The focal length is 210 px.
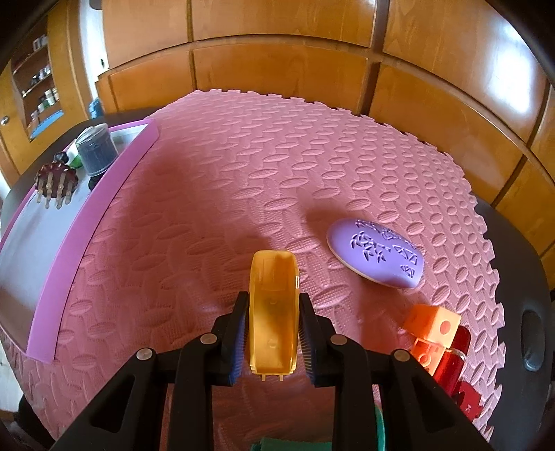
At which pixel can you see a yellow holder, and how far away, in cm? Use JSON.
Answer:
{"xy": [274, 312], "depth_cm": 10.4}

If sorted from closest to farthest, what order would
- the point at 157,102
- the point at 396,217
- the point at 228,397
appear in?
the point at 228,397, the point at 396,217, the point at 157,102

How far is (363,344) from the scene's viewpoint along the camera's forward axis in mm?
114

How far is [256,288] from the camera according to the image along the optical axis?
10.8 centimetres

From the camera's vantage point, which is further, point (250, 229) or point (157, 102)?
point (157, 102)

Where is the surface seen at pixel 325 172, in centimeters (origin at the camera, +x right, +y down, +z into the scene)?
(5.4, -7.1, 20.5)

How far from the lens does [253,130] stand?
249 mm

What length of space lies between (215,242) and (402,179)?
0.716 ft

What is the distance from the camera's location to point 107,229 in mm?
152

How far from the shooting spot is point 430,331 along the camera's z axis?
0.08 metres

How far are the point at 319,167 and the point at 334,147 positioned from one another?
54 mm

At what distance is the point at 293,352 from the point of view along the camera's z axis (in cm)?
9.8

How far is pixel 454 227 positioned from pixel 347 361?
8.63 inches

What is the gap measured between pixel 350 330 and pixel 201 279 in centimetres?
10.2

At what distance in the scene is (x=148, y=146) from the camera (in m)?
0.22

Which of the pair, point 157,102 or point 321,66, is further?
point 157,102

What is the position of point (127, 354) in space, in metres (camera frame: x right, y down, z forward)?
(-0.093, 0.072, 0.099)

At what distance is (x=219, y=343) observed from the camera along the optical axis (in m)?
0.08

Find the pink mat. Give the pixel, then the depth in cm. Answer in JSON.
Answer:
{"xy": [243, 173], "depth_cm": 19.7}
